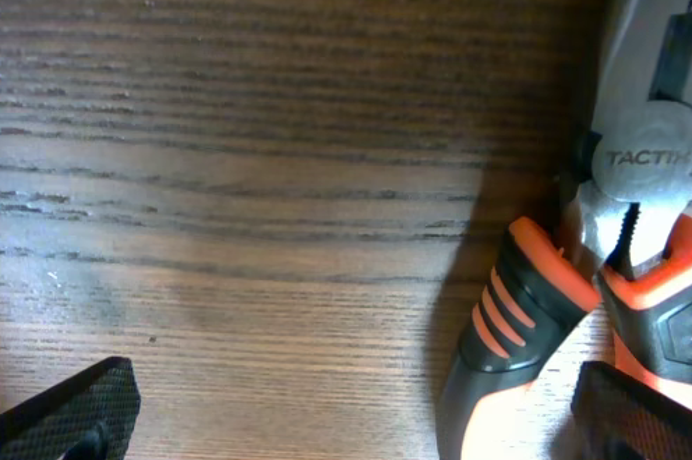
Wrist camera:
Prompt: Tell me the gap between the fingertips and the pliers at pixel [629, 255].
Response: 5.8cm

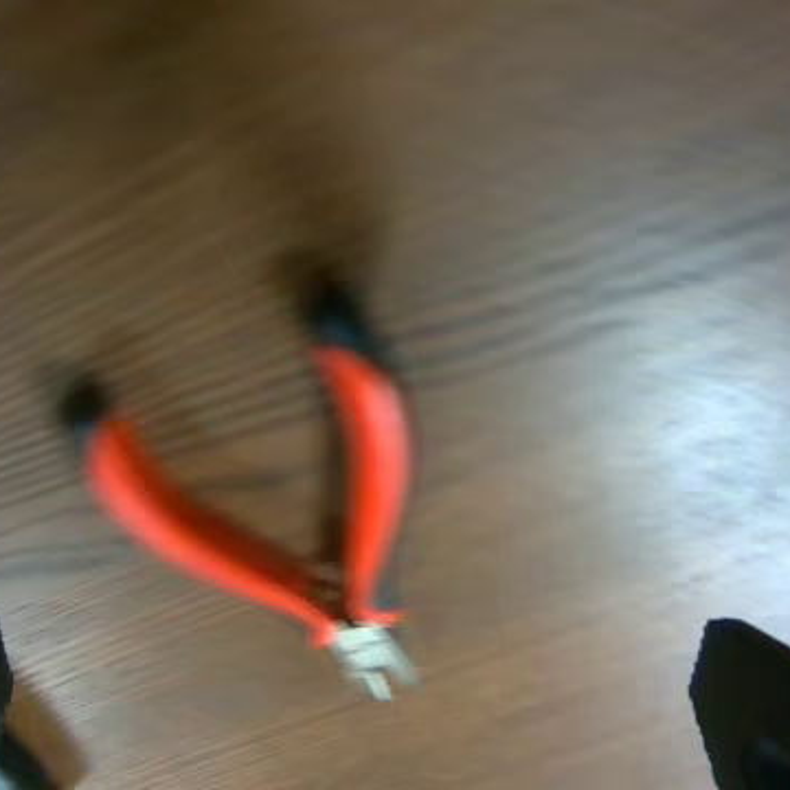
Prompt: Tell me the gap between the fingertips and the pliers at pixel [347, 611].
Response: 7.7cm

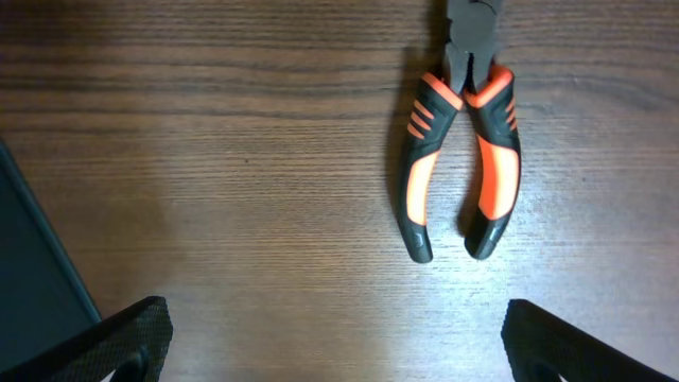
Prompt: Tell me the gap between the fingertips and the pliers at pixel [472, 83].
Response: 9.8cm

